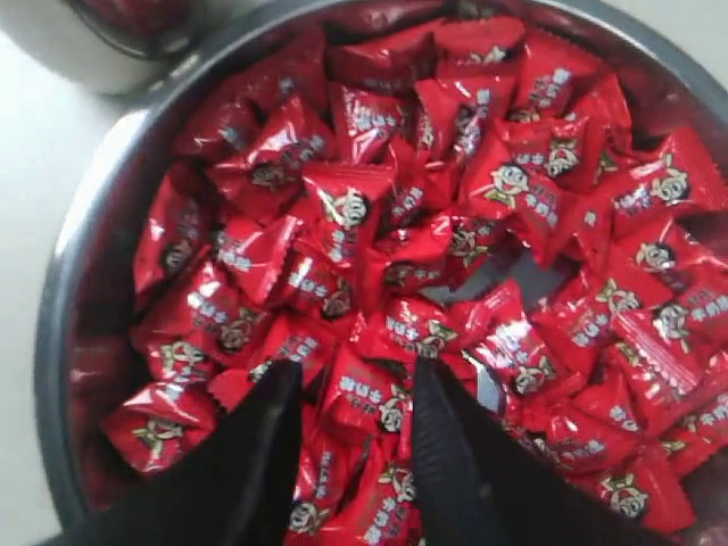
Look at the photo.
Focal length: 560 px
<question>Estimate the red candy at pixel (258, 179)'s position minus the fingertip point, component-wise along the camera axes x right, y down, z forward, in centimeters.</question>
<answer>(-3.3, -5.4, 6.0)</answer>
